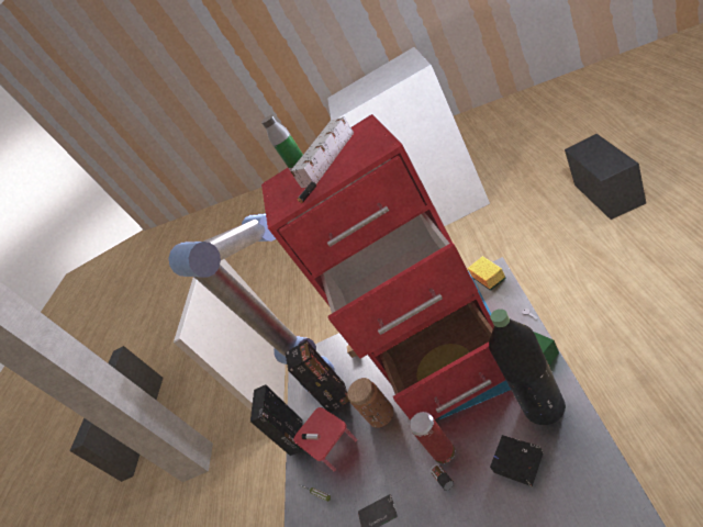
Operator: Which is at a greater distance from the camera, the sponge at (487, 272) or the card at (378, 513)?
Robot: The sponge, it's more distant.
Operator: Tell me how far it is between point (267, 446) and the battery at (442, 477). Give it in m.
Robot: They're about 1.58 meters apart.
Operator: Estimate the camera's range to point (280, 443). Give it in m.
Robot: Point (280, 443) sits about 1.24 meters away.
